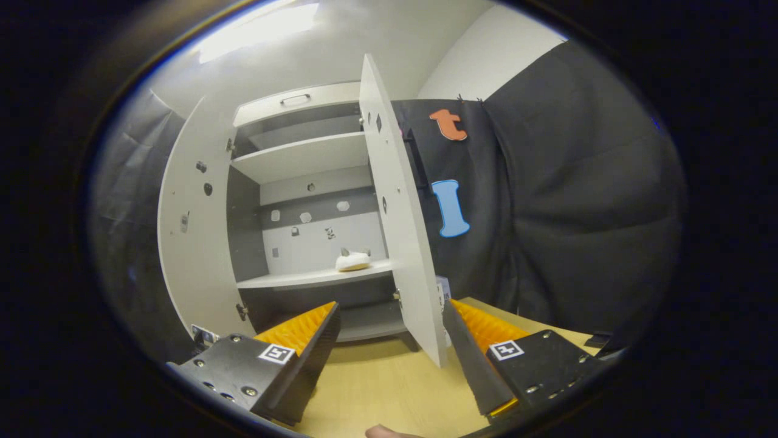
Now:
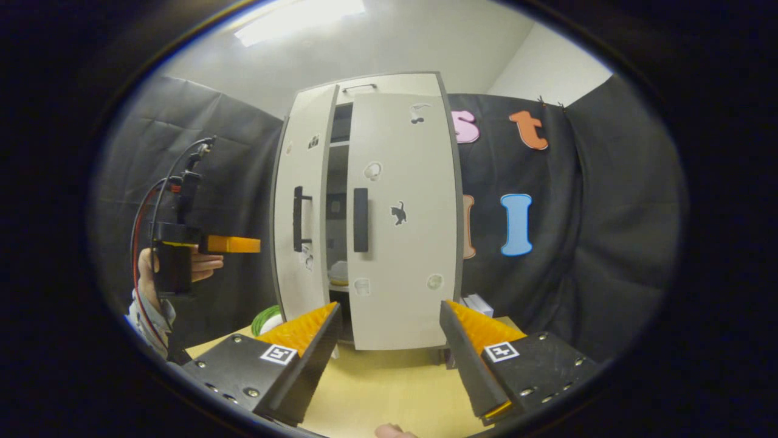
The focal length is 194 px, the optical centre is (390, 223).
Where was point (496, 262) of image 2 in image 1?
[440, 244]
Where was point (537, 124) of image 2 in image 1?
[456, 119]
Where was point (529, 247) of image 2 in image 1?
[466, 226]
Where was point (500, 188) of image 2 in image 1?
[427, 178]
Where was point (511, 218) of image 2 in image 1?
[442, 202]
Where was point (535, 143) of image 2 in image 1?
[454, 135]
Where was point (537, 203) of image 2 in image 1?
[464, 186]
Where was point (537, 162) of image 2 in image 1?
[457, 151]
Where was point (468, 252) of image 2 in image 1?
hidden
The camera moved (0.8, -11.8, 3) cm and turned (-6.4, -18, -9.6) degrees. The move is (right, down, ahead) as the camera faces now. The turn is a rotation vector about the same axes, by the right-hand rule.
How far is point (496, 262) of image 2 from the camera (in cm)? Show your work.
Match in image 1: (440, 244)
Lens distortion: too large to triangulate
Estimated depth ≈ 79.5 cm
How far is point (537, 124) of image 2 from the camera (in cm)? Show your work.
Match in image 1: (456, 119)
Lens distortion: too large to triangulate
Estimated depth ≈ 70.2 cm
